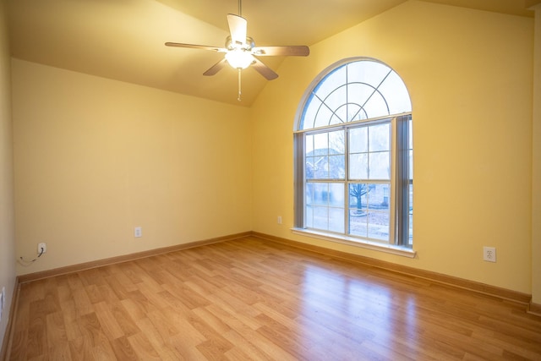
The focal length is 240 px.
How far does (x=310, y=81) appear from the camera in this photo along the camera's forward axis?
11.7ft

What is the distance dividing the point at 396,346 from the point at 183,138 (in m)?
3.55

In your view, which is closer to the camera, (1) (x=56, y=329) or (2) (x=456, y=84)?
(1) (x=56, y=329)

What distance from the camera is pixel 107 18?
251 centimetres

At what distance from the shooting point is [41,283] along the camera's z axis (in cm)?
255

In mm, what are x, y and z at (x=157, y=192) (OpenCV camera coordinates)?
(-1641, 172, 3531)

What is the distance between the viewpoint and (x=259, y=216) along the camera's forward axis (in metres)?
4.50

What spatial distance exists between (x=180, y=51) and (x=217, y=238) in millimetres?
2878

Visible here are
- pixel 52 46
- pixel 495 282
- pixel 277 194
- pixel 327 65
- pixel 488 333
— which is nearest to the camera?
pixel 488 333

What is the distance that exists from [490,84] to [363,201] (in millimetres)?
1694

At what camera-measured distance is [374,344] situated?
1578mm

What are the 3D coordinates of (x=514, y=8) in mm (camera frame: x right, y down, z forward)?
(1965, -1389, 1957)

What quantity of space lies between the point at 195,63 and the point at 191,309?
3005 millimetres

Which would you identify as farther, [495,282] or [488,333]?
[495,282]

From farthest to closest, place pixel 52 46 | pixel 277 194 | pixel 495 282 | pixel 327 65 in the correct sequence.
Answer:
pixel 277 194, pixel 327 65, pixel 52 46, pixel 495 282

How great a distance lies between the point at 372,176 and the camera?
308cm

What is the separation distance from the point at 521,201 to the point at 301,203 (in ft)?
7.97

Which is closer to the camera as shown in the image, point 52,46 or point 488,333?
point 488,333

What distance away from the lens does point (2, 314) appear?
1.54 meters

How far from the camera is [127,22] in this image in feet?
8.58

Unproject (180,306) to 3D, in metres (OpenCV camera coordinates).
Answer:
(-0.77, 1.08, 2.09)

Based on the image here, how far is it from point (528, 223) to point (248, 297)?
8.09ft

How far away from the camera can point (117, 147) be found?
3.18 m
